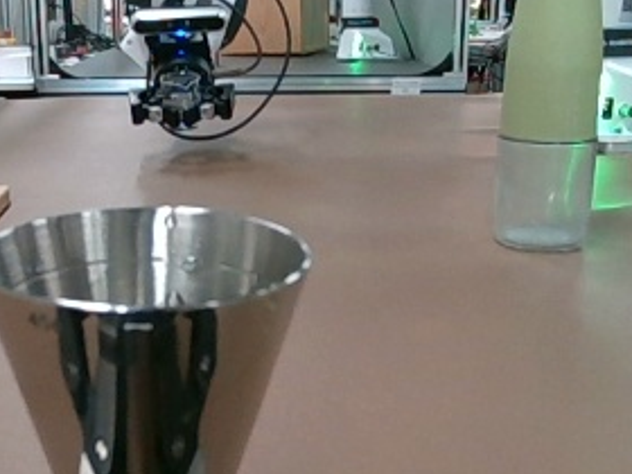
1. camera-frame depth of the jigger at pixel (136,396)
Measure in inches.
4.1 in
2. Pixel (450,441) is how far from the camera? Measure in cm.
38.3 cm
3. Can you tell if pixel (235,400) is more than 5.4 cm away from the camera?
Yes
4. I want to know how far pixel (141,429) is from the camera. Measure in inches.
4.2 in
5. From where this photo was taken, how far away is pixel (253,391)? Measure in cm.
11.6 cm
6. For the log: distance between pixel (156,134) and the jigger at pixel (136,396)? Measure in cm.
121.1 cm
